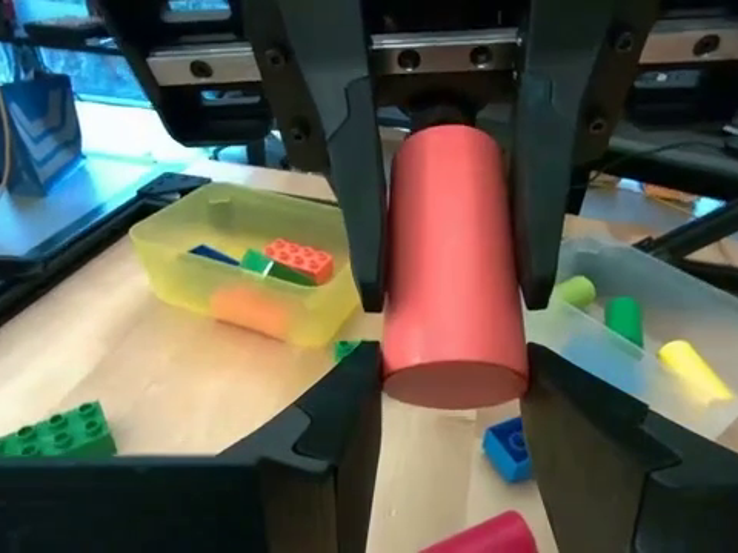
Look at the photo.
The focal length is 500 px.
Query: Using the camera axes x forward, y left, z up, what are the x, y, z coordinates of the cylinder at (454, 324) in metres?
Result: (0.090, -0.011, -0.008)
